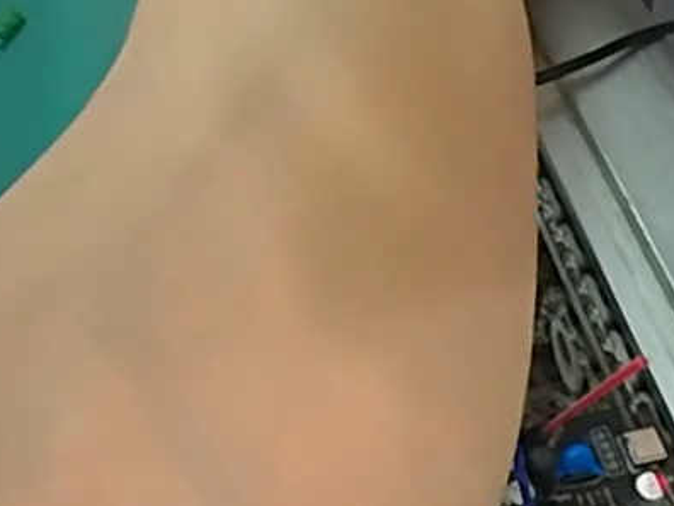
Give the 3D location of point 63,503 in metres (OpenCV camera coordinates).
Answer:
(-0.025, 0.023, 0.085)

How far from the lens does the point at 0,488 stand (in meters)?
0.088

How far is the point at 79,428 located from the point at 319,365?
0.024 m

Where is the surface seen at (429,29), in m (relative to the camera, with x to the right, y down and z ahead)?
(0.011, -0.028, 0.121)

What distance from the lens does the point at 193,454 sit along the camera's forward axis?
87 millimetres

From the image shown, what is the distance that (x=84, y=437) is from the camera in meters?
0.088

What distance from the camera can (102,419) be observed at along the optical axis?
0.290 feet

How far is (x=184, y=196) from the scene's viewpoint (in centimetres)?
10.1

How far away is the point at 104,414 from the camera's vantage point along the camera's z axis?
8.8 centimetres

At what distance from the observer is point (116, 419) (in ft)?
0.289

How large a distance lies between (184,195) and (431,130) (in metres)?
0.031

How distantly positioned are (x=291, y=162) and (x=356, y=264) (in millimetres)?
15

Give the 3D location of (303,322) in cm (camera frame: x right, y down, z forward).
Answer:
(-0.3, 0.7, 9.4)

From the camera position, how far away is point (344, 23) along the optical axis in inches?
4.55

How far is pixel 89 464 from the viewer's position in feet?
0.284
